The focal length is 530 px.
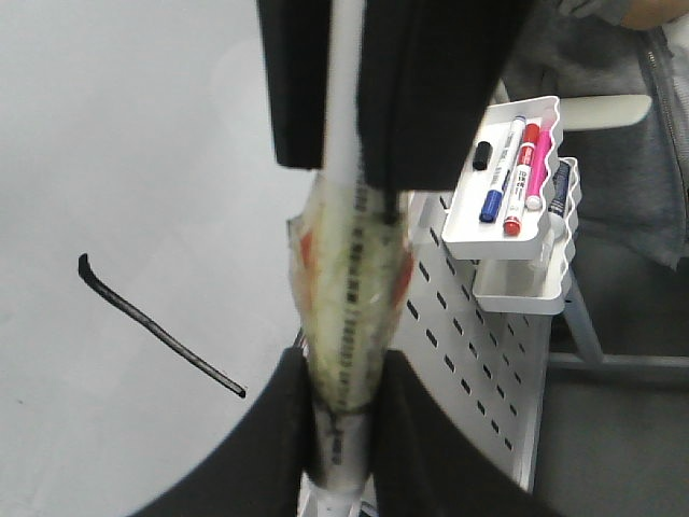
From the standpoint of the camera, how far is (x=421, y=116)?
2.54 inches

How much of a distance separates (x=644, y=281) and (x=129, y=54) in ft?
3.649

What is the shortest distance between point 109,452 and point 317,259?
0.162 meters

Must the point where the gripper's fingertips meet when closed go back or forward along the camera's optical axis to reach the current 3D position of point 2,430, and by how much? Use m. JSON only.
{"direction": "forward", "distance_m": 0.053}

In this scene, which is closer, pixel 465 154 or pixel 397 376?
pixel 465 154

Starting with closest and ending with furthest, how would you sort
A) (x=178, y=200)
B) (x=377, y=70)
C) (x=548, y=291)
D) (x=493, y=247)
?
(x=377, y=70), (x=178, y=200), (x=493, y=247), (x=548, y=291)

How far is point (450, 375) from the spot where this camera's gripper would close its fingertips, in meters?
0.392

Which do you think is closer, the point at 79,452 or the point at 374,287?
the point at 374,287

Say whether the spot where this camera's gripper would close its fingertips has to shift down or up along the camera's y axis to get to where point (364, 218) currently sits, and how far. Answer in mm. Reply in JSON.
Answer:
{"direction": "up", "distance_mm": 36}

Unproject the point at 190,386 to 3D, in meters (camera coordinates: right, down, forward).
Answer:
(-0.066, 0.064, 0.228)

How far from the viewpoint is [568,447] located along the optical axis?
985 mm

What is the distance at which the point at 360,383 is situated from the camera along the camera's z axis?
9.0 centimetres

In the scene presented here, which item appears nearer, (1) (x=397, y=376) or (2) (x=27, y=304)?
(1) (x=397, y=376)

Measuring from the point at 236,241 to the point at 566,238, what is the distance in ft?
1.321

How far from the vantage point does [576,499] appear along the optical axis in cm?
92.2

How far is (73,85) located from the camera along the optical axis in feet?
0.648

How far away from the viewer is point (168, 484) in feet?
0.710

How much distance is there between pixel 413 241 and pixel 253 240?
208mm

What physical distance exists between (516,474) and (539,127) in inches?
15.04

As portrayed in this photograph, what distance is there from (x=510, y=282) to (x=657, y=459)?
1.999ft

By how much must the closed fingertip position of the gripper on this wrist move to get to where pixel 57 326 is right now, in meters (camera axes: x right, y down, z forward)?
(-0.099, -0.002, 0.070)

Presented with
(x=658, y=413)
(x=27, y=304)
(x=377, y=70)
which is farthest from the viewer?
(x=658, y=413)

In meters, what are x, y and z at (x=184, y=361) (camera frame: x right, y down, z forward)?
(-0.068, 0.053, 0.226)

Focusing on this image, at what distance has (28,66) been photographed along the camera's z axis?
0.185m

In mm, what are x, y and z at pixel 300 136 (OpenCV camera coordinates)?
(-6, -14, 75)

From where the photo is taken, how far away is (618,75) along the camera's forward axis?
24.29 inches

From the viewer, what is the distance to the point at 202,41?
0.815 feet
